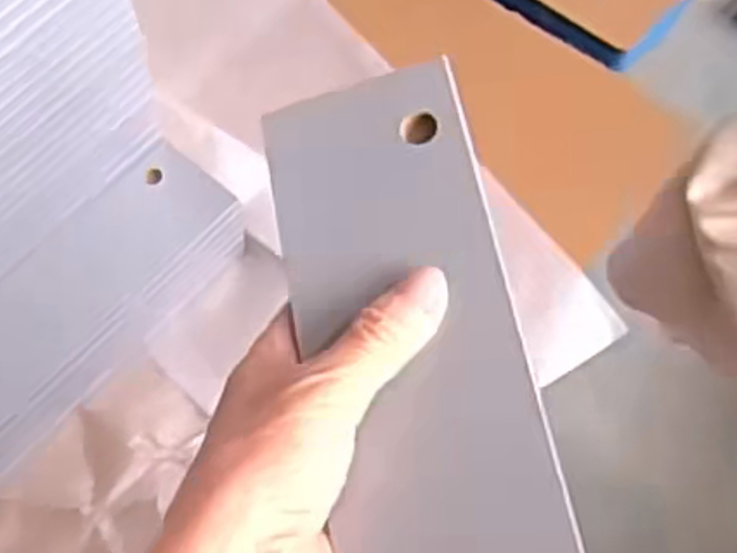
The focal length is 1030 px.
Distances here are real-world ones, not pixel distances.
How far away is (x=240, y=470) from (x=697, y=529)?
632mm

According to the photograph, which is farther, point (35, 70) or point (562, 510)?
point (35, 70)

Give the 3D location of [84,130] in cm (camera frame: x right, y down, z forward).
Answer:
(-19.5, -9.9, 67.9)

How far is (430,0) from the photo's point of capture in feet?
3.07

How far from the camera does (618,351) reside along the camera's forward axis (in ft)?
2.95

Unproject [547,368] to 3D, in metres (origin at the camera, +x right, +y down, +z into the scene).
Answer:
(0.130, 0.067, 0.805)

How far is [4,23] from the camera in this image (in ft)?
1.84

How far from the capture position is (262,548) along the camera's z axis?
13.32 inches

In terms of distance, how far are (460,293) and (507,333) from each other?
0.02 meters

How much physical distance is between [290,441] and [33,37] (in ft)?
1.18

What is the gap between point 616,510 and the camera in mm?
891

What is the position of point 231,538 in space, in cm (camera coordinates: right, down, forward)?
(-4.4, 8.2, 33.1)

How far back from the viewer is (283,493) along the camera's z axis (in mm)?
343

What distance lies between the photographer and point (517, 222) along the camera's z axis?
0.81 m

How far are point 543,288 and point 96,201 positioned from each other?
13.59 inches

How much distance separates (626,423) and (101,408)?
434 mm

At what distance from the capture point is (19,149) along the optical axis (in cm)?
64.2

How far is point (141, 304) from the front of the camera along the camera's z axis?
76.4 centimetres

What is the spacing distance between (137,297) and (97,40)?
0.21 metres
